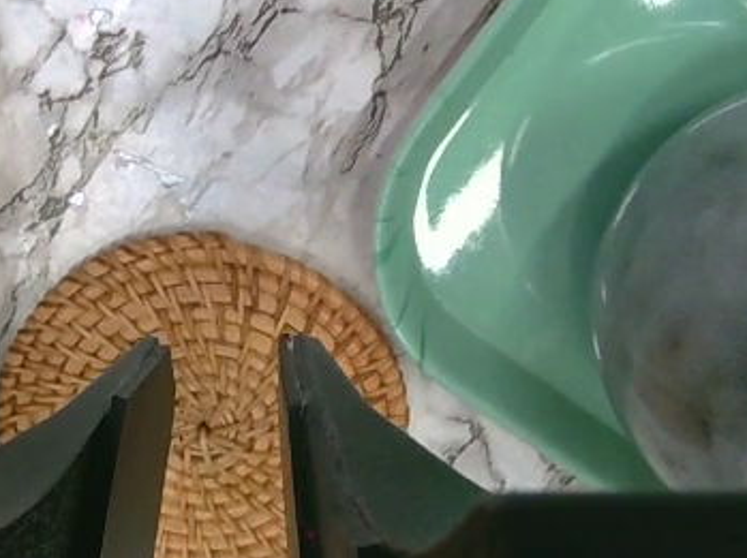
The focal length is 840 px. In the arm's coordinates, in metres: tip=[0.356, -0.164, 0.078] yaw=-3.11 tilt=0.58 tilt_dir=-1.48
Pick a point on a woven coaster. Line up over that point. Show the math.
Woven coaster: pixel (221, 298)
Where the gripper would land: (242, 259)
Offset right in the picture ≈ -0.005 m
Offset up in the picture ≈ -0.011 m
Picture right, in the arm's axes = (cos(yaw), sin(yaw)) = (cos(-3.11), sin(-3.11)) = (-1.000, -0.032)
Picture up, in the arm's axes = (-sin(yaw), cos(yaw)) = (0.032, -1.000)
Move = offset right × picture right + offset up × picture up = -0.005 × (-1.000, -0.032) + (-0.011) × (0.032, -1.000) = (0.005, 0.011) m
Goal = tip + move = (0.356, -0.164) + (0.005, 0.011) = (0.361, -0.153) m
Length of the move = √(0.005² + 0.011²) = 0.012 m
Already lined up (within 0.02 m)? 0.012 < 0.02, so yes
